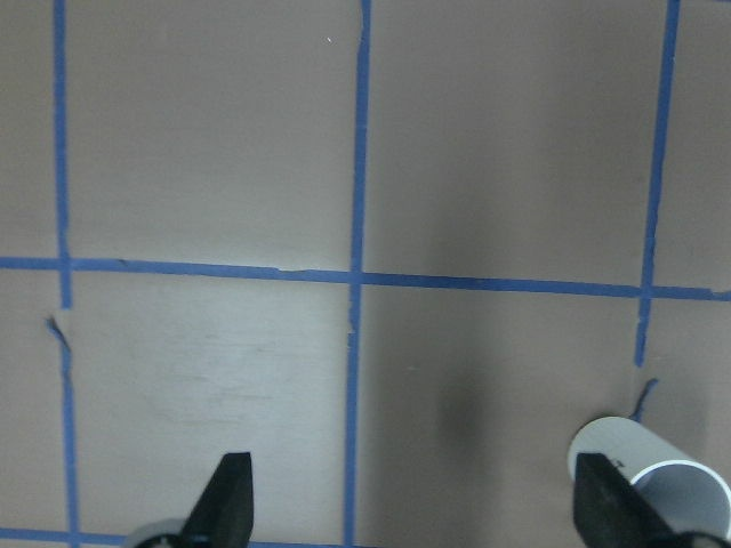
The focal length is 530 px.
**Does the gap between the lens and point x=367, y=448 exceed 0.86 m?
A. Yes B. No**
B

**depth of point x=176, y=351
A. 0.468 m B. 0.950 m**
A

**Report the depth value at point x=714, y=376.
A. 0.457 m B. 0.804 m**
A

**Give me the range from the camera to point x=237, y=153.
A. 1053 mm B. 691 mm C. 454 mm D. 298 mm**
C

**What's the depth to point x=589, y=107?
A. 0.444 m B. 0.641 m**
A

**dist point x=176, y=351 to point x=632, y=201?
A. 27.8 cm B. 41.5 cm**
B

